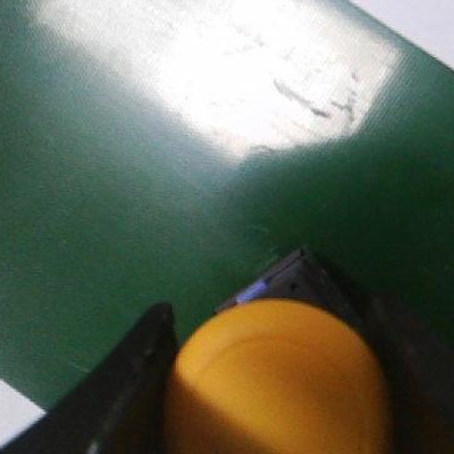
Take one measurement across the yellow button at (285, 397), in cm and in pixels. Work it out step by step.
Physical size ≈ 3.5 cm
Opposite edges: (166, 397), (388, 397)
Apparent size = 388 - 166 = 222 px
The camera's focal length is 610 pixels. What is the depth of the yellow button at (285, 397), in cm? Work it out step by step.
Depth = focal length × physical size / apparent size = 610 × 3.5 / 222 = 9.6 cm
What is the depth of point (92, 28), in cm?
17.8
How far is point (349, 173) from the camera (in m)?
0.175
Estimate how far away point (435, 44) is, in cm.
24.3
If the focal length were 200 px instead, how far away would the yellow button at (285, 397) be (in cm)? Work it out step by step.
Depth = focal length × physical size / apparent size = 200 × 3.5 / 222 = 3.2 cm
